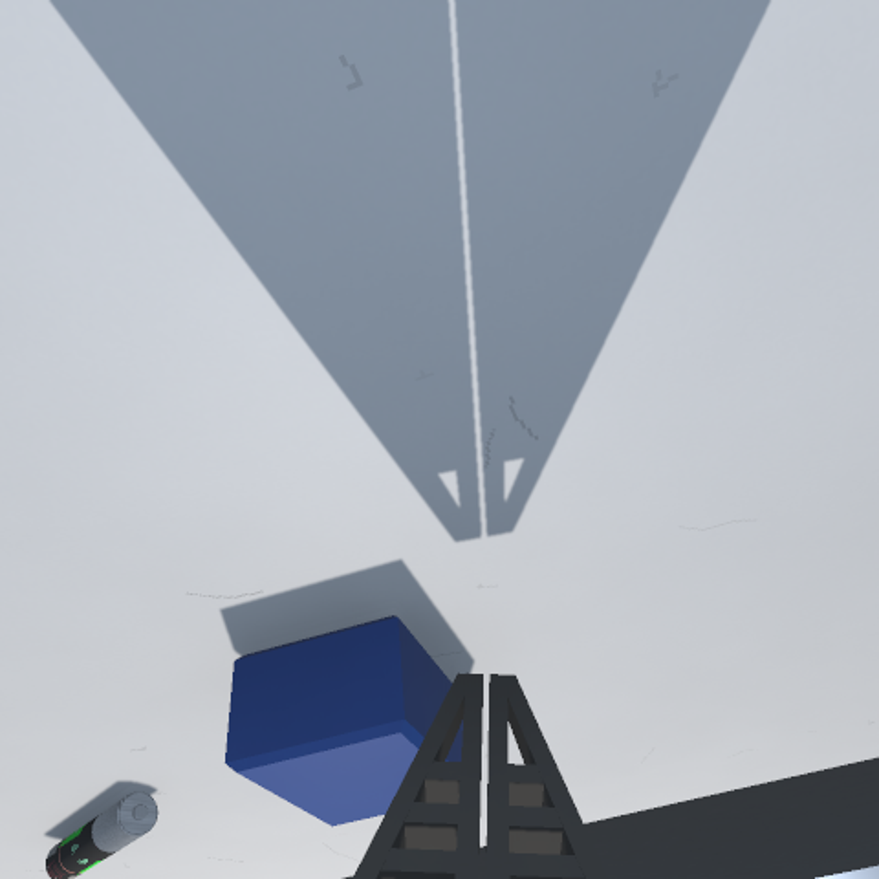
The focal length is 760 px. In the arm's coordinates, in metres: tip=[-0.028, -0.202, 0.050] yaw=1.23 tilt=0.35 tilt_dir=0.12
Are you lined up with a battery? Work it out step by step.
Battery: pixel (103, 835)
Where the gripper would land: (472, 582)
Gap right in the image ≈ -0.094 m
Gap up in the image ≈ -0.088 m
Image right, in the arm's axes = (cos(yaw), sin(yaw)) = (cos(1.23), sin(1.23)) = (0.334, 0.942)
Image up, in the arm's axes = (-sin(yaw), cos(yaw)) = (-0.942, 0.334)
Move = gap right × image right + gap up × image up = -0.094 × (0.334, 0.942) + (-0.088) × (-0.942, 0.334) = (0.051, -0.118) m
Goal = tip + move = (-0.028, -0.202) + (0.051, -0.118) = (0.023, -0.320) m
Length of the move = √(0.051² + (-0.118)²) = 0.129 m
Lined up (within 0.02 m)? 0.129 ≥ 0.02, so no
